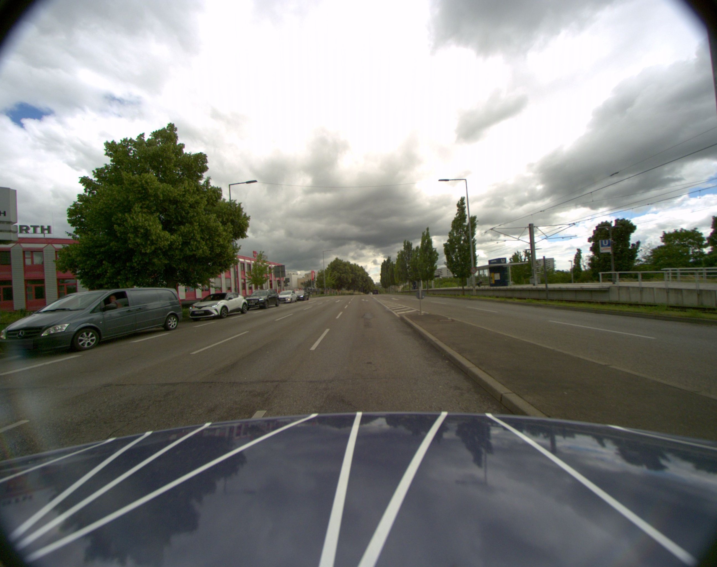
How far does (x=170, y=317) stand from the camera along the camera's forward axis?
422 inches

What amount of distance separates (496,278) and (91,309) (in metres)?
35.6

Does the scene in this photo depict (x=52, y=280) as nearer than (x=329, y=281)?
Yes

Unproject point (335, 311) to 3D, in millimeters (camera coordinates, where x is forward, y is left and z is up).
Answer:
(16681, 1635, -1673)

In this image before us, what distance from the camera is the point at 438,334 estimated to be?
24.5 feet

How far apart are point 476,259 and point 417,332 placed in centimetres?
2068

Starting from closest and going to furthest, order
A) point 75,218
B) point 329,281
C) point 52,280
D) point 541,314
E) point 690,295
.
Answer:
point 541,314
point 690,295
point 75,218
point 52,280
point 329,281

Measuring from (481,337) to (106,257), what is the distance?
1783 cm

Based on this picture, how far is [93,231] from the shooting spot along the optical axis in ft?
43.7

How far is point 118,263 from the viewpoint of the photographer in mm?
13228

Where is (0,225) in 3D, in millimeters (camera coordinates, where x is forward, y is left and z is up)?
(16341, 23299, 3943)

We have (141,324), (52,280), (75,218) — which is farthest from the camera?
(52,280)

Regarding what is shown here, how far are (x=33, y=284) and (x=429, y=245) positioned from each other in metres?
44.5

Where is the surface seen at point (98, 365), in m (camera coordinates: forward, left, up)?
(6.11, 6.35, -1.90)

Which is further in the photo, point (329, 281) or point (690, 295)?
point (329, 281)

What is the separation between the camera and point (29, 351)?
662 centimetres

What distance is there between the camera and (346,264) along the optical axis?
7775 cm

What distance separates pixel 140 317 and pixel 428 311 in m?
13.1

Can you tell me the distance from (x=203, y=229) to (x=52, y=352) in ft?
31.0

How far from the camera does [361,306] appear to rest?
20473 mm

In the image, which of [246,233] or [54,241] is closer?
[246,233]

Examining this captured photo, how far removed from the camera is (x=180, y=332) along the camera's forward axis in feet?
34.8

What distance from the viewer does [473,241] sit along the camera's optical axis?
1010 inches
